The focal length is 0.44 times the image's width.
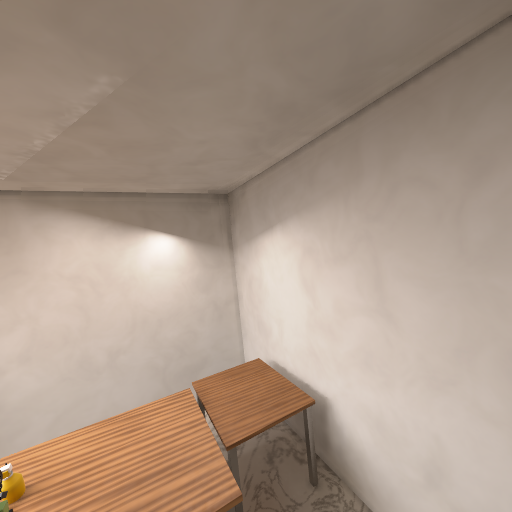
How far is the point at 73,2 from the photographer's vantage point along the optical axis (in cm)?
68.1

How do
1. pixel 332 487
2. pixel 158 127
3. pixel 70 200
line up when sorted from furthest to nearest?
pixel 70 200
pixel 332 487
pixel 158 127

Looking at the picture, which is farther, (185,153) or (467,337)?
(185,153)

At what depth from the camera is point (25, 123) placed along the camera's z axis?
122.8 cm

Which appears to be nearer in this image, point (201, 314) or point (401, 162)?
point (401, 162)

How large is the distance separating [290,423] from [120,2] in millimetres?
3191

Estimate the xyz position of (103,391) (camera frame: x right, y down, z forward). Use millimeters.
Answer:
(-1656, 1472, 2583)

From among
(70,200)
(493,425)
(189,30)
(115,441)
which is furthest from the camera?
(70,200)

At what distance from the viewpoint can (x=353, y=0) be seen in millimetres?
757

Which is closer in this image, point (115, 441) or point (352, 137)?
point (352, 137)

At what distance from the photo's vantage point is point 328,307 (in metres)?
1.839

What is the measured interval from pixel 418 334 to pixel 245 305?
2.165 meters

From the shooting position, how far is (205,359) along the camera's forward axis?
3128 mm

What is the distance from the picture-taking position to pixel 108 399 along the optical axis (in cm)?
260.5

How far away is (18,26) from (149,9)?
41.1 cm

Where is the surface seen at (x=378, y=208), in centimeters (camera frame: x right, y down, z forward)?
(71.9, -27.9, 139.6)

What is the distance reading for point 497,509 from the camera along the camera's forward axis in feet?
3.490

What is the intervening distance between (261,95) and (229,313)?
267.2 centimetres

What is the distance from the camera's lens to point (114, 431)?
1.691 m

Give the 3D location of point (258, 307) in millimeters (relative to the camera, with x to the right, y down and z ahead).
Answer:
(30, 618, 2856)

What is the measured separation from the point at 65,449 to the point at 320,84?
104.91 inches

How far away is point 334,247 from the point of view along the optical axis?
1.721 meters

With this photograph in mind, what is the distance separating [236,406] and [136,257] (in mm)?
1904
